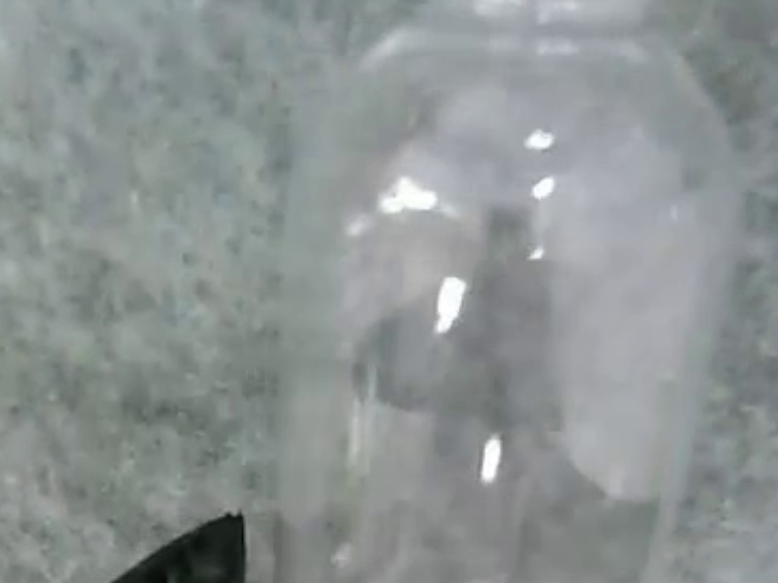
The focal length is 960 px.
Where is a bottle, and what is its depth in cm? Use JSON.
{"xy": [514, 221], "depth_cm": 11.5}
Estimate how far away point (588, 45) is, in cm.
11.2
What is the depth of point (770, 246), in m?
0.121
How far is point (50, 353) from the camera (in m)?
0.124
